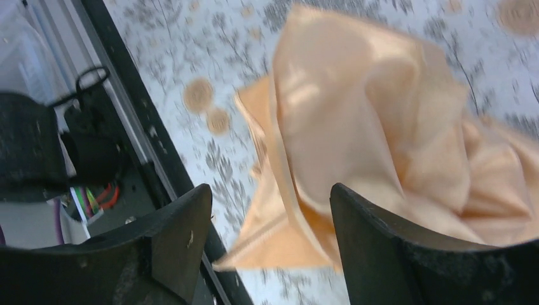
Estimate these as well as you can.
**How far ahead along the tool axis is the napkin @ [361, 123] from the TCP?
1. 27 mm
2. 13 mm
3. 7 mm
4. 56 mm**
4

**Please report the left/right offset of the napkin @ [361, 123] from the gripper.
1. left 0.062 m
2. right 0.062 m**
2

